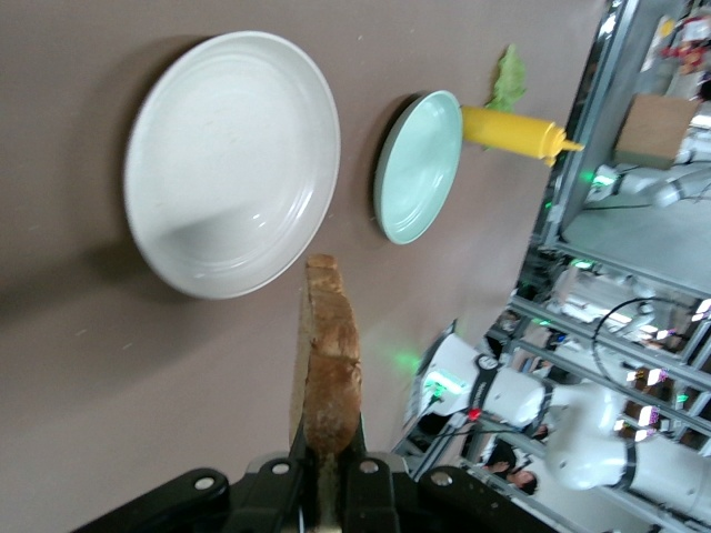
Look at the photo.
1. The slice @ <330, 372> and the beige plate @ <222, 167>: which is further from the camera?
beige plate
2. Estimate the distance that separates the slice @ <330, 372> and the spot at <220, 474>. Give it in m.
0.042
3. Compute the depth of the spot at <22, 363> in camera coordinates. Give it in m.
0.261
